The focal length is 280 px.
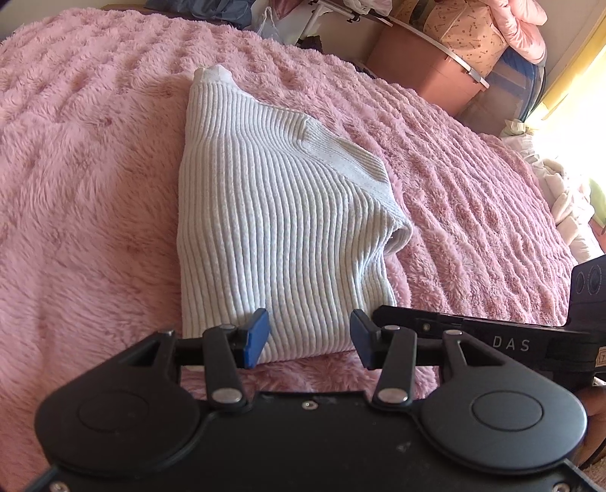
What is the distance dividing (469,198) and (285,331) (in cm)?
47.6

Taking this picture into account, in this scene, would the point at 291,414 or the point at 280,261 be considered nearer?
the point at 291,414

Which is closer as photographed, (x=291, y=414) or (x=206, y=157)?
(x=291, y=414)

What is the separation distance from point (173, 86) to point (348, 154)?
24.0cm

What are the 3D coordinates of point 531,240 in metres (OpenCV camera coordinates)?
(0.542, -0.015, 0.542)

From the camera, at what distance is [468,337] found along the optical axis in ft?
0.287

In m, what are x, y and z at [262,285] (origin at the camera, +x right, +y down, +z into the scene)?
(-0.030, 0.024, 0.172)

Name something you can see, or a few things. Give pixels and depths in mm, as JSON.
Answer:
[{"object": "pink fluffy bedspread", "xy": [87, 181], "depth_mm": 176}, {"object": "white ribbed knit sweater", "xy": [273, 212], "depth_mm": 192}]

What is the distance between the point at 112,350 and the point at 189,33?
0.636 metres

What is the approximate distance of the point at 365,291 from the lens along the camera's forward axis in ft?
0.659

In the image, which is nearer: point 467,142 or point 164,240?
point 164,240

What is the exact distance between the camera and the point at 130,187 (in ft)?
0.649

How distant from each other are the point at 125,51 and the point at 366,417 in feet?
1.767

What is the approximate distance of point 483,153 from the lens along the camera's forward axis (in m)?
0.840

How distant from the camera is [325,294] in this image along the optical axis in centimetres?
18.7

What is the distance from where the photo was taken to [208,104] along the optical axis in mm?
249

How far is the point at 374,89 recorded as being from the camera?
664 mm

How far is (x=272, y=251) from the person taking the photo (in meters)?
0.182
